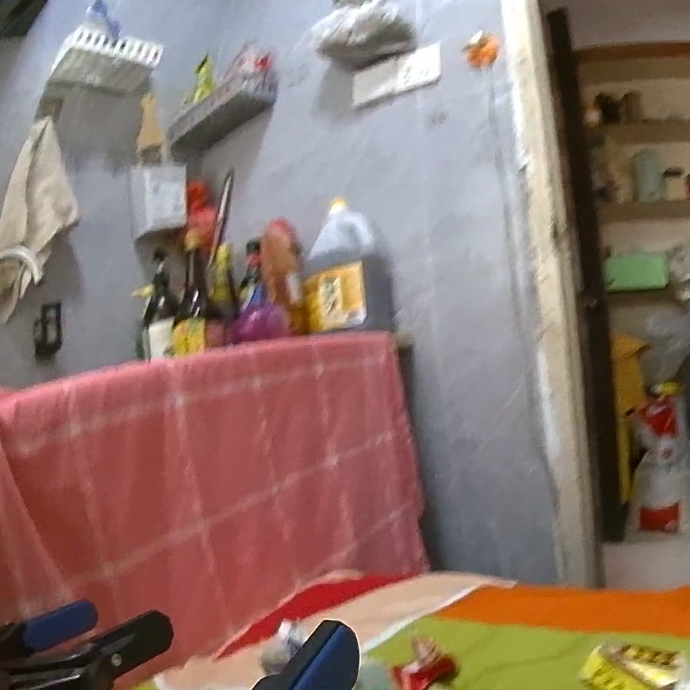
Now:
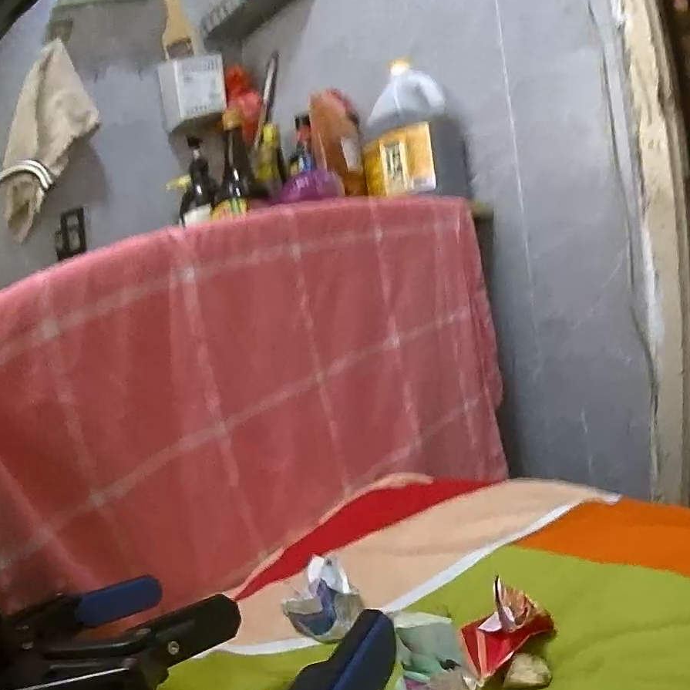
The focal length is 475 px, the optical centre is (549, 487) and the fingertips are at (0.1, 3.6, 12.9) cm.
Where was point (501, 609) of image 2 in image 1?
[419, 655]
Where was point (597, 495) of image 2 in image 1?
[494, 581]
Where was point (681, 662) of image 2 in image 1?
[551, 683]
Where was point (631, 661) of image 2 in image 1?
[515, 684]
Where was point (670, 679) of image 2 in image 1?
out of view
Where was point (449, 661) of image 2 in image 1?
out of view
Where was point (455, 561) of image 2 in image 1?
[383, 629]
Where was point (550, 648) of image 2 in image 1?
[455, 682]
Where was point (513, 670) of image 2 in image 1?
out of view
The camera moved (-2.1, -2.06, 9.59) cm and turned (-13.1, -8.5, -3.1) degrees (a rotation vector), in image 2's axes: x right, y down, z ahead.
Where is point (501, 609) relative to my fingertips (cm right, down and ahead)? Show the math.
Same point in image 1: (419, 655)
Lens distortion: too large to triangulate
Depth by eye ≈ 19.2 cm
Right of the camera ≈ -2.0 cm
Down from the camera ≈ 5.1 cm
Offset = (right, down, depth) − fingertips = (-2.0, 5.1, 19.2) − (0.1, 3.6, 12.9) = (-2.1, 1.5, 6.3) cm
Between the fingers? no
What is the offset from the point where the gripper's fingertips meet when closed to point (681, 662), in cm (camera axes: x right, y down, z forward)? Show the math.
Same point in image 1: (551, 683)
Lens distortion: large, but it mostly cancels out here
With the camera's turn undone = (551, 683) rotated by (13.1, 8.5, 3.1) degrees = (613, 568)
Shift in y = 568 − 662 = -94 px
Pixels from centre = 568 − 487 = 81 px
Depth = (focal length × move down − pixels from centre × move ahead) ÷ shift = (475 × (-2.06) − 81 × 9.59) ÷ (-94) = (-978.5 − 776.79) ÷ (-94) = -1755.29 ÷ (-94) = 18.7 cm
Right of the camera ≈ 5.6 cm
Down from the camera ≈ 7.5 cm
Offset = (right, down, depth) − fingertips = (5.6, 7.5, 18.7) − (0.1, 3.6, 12.9) = (5.5, 3.9, 5.8) cm
Between the fingers? no
